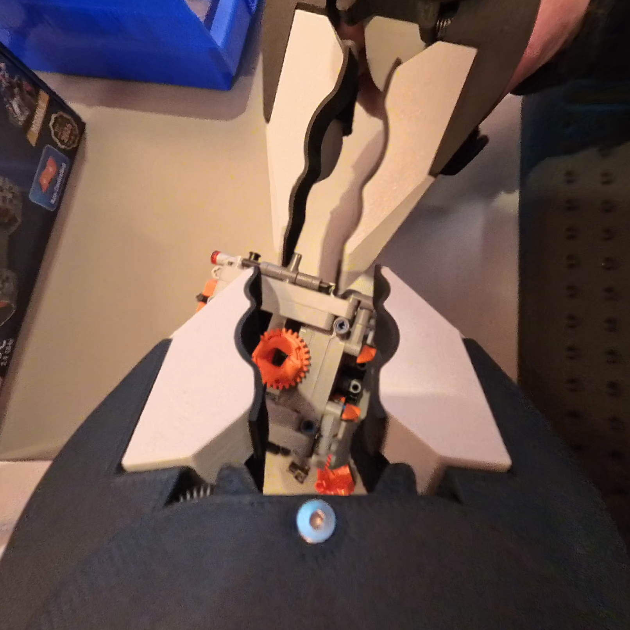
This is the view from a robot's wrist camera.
**Question:** depth of point (302, 407)
(in m) Roughly is fine.
**Answer:** Maybe 0.15 meters.

**Question:** Depth reading at the orange gear at (280, 362)? (in m) Roughly is fine.
**Answer:** The camera is 0.16 meters from the orange gear at (280, 362).

**Question:** Point (107, 431) closer than 0.14 meters to the lens? (yes/no)
**Answer:** Yes

**Question:** Now find how far the grey building-brick assembly at (309, 317) is from the orange gear at (280, 362). (in m) Roughly is fine.
**Answer:** 0.03 meters or so.

**Question:** dist point (228, 113) to point (133, 34)? (in m) Roughly is fine.
**Answer:** Estimated: 0.08 meters.

**Question:** Judging from the image, how far is point (450, 154) from point (302, 407)? (in m) Roughly is fine.
**Answer:** Around 0.12 meters, point to point.

**Question:** what is distance of the grey building-brick assembly at (309, 317) to the camera
(in m) Roughly is fine.
**Answer:** 0.15 meters from the camera.

**Question:** Which object lies further away from the lens, point (133, 34) or point (450, 154)?
**Answer:** It's point (133, 34).

